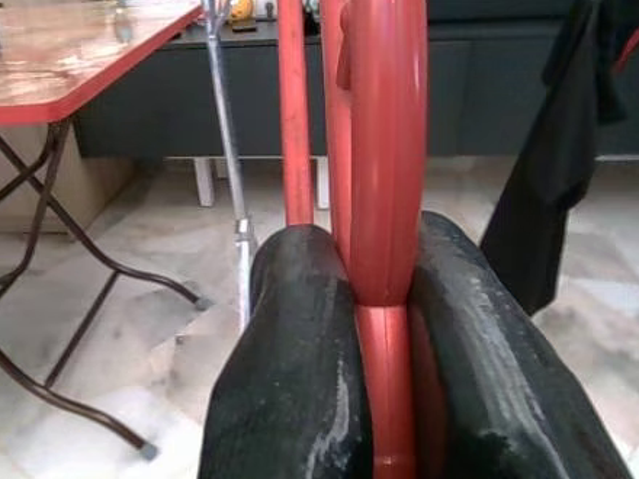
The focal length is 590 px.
Prompt: Is the spot at pixel (185, 309) at less than 2.9 meters from the camera?
[A] Yes [B] No
Response: [A]

Prompt: How far into the scene is the spot at pixel (493, 279), counting from the camera?
[A] 0.193 meters [B] 0.121 meters [C] 0.076 meters [D] 0.307 meters
Response: [C]

Prompt: Need to know the nearer one: the spot at pixel (416, 230) or the spot at pixel (172, 395).
[A] the spot at pixel (172, 395) [B] the spot at pixel (416, 230)
Response: [B]

Prompt: Does the spot at pixel (395, 100) fall at a range of less than 0.04 meters from the camera?
[A] Yes [B] No
Response: [B]

Prompt: The spot at pixel (459, 292) vs the spot at pixel (121, 410): is the first one nearer the camera?
[A] Yes [B] No
Response: [A]

